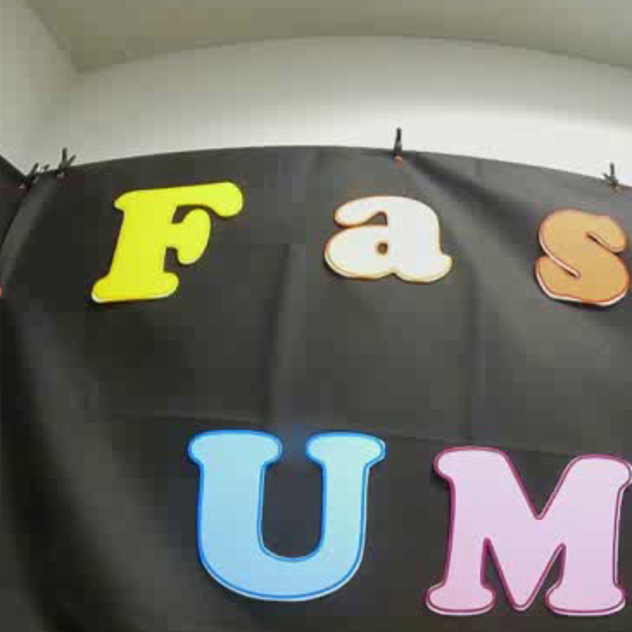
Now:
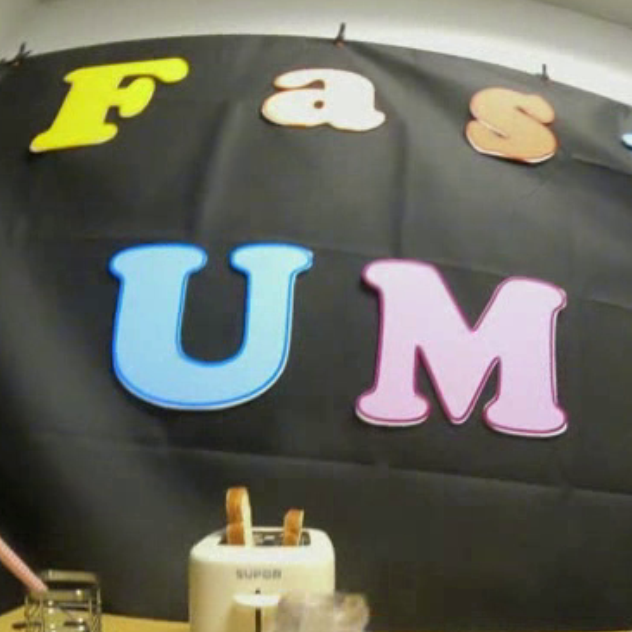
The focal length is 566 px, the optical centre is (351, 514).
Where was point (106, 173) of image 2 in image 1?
[174, 336]
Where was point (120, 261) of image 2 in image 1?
[197, 447]
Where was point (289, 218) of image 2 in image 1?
[360, 391]
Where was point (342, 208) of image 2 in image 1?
[412, 377]
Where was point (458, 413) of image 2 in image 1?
[522, 601]
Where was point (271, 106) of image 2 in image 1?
[334, 250]
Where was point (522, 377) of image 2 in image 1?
[584, 561]
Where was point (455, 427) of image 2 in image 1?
[518, 613]
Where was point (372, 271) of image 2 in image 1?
[443, 461]
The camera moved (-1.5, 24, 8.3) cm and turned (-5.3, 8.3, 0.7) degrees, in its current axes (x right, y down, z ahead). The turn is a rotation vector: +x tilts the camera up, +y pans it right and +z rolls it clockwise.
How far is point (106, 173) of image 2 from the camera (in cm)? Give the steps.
Match in image 1: (174, 336)
Lens distortion: too large to triangulate
Estimated depth ≈ 72.7 cm
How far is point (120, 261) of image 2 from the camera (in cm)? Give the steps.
Match in image 1: (197, 447)
Lens distortion: too large to triangulate
Estimated depth ≈ 73.4 cm
